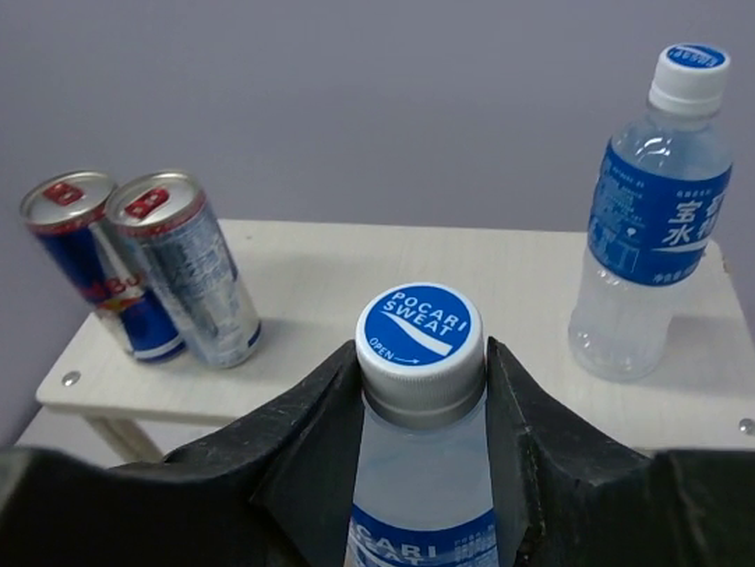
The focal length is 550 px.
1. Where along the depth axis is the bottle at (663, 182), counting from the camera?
Around 25.5 cm
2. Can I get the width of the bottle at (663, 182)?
Around 6.1 cm
